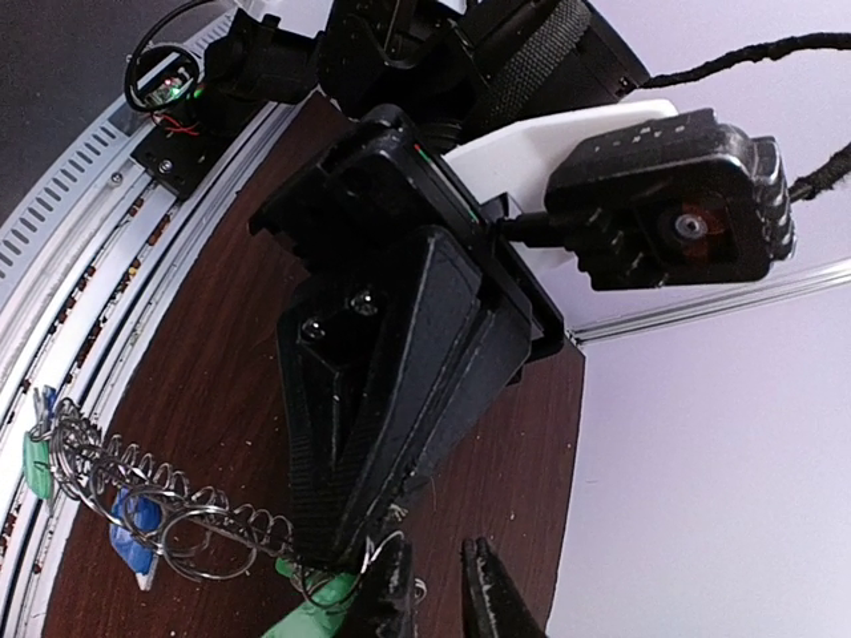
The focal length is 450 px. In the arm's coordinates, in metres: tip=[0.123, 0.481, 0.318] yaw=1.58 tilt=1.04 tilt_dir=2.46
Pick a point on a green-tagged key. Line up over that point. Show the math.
Green-tagged key: at (311, 621)
Spot straight below the gripper: (150, 476)
Gap right in the picture ≈ -0.023 m, after correcting for the viewing angle (in raw pixels, the point is right of the landing spot)
Gap up in the picture ≈ -0.015 m
Picture right, in the arm's axes = (cos(yaw), sin(yaw)) = (cos(1.58), sin(1.58)) = (-0.009, 1.000)
Picture up, in the arm's axes = (-sin(yaw), cos(yaw)) = (-1.000, -0.009)
Move = gap right × picture right + gap up × picture up = -0.023 × (-0.009, 1.000) + (-0.015) × (-1.000, -0.009) = (0.015, -0.023) m
Goal = tip + move = (0.123, 0.481) + (0.015, -0.023) = (0.138, 0.458) m
Distance to move = √(0.015² + (-0.023)²) = 0.027 m
Already lined up (within 0.02 m)? 0.027 ≥ 0.02, so no
